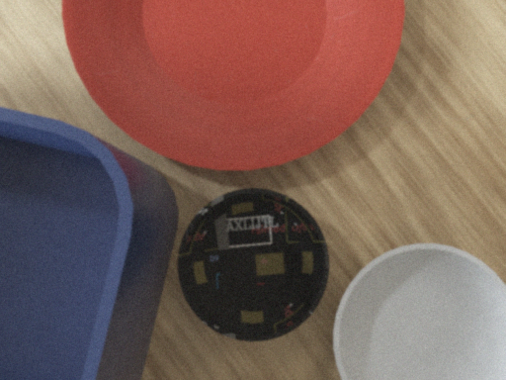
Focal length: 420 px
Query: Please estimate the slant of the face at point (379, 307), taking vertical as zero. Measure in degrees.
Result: 90°.
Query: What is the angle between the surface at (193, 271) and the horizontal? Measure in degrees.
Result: 56°.
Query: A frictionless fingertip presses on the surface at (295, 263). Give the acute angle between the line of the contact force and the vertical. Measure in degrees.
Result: 42°.
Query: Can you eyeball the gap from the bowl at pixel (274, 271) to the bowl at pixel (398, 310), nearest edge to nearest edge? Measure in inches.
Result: 0.4 inches.
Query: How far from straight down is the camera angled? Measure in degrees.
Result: 4°.
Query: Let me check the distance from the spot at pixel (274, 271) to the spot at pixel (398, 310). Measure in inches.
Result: 3.2 inches.
